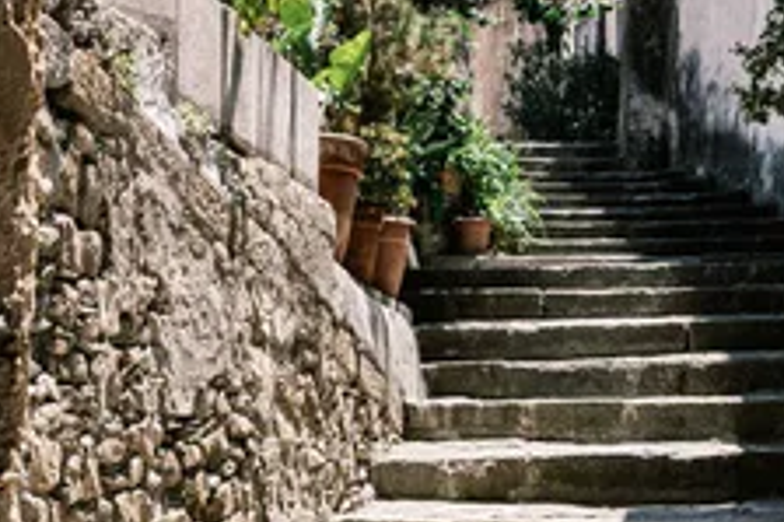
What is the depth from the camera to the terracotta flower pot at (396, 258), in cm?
829.7
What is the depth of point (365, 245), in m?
8.070
